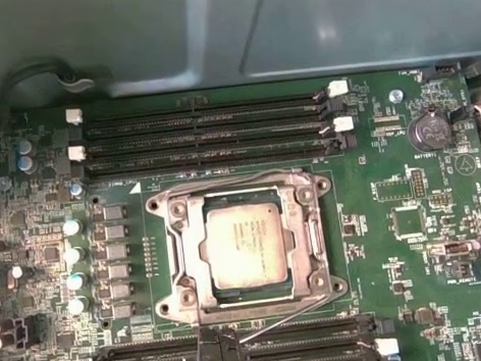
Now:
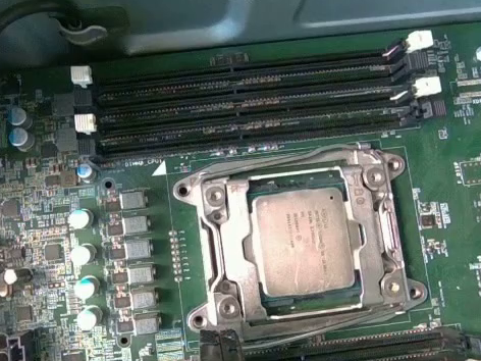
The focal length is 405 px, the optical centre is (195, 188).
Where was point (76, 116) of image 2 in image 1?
[70, 148]
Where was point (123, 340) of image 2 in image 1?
[105, 323]
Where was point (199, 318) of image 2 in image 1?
[165, 306]
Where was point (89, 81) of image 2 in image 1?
[80, 120]
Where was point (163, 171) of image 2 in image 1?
[138, 190]
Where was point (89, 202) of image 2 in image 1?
[79, 214]
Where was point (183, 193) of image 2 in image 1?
[154, 207]
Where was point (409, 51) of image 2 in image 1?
[330, 96]
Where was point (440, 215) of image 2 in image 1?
[359, 225]
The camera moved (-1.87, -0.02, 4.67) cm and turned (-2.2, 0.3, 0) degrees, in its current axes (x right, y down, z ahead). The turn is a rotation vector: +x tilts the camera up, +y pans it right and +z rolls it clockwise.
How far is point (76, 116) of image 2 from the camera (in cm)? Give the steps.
Same point in image 1: (70, 148)
Lens distortion: small
Without the rotation = (70, 148) rotated by (2.2, -0.3, 0) degrees = (67, 132)
Disparity in y = 132 - 116 = 16 px
Pixels from centre = 132 - 188 = -56 px
Depth = (focal length · move down - pixels from centre · move ahead) / disparity = (405 · (-0.02) - (-56) · 4.67) / 16 = (-8.1 - (-261.52)) / 16 = 253.42 / 16 = 15.8 cm
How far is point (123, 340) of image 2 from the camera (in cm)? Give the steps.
Same point in image 1: (105, 323)
Lens distortion: small
Without the rotation = (105, 323) rotated by (2.2, -0.3, 0) degrees = (104, 306)
Disparity in y = 306 - 340 = -34 px
Pixels from centre = 306 - 188 = 118 px
Depth = (focal length · move down - pixels from centre · move ahead) / disparity = (405 · (-0.02) - 118 · 4.67) / (-34) = (-8.1 - 551.06) / (-34) = -559.16 / (-34) = 16.4 cm
